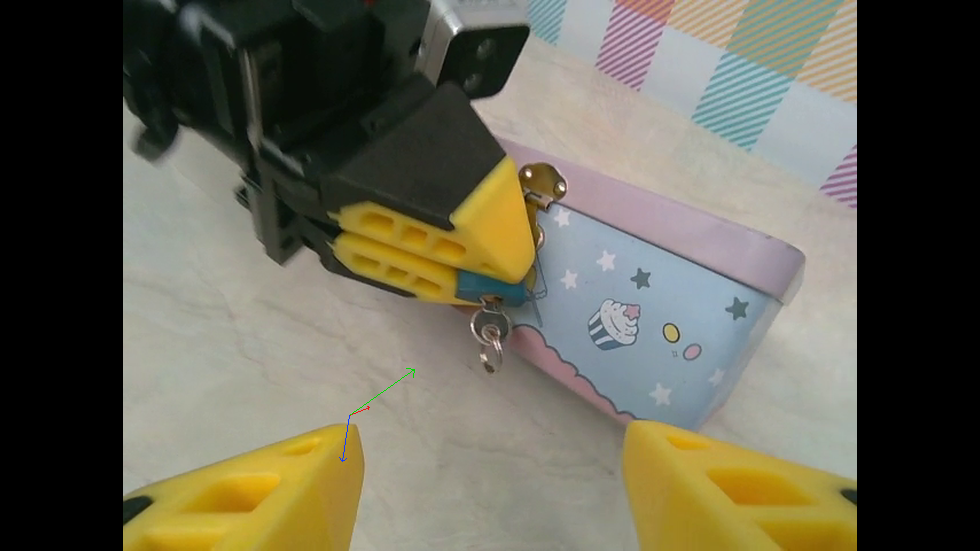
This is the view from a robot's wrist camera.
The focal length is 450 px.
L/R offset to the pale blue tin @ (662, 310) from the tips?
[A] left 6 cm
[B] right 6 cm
[B] right 6 cm
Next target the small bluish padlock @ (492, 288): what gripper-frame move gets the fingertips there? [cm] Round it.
right 0 cm, then up 0 cm, then forward 7 cm
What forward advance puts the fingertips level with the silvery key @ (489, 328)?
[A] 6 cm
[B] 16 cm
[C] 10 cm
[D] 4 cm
[A] 6 cm
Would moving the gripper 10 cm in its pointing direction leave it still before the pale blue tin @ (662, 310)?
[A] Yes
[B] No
[B] No
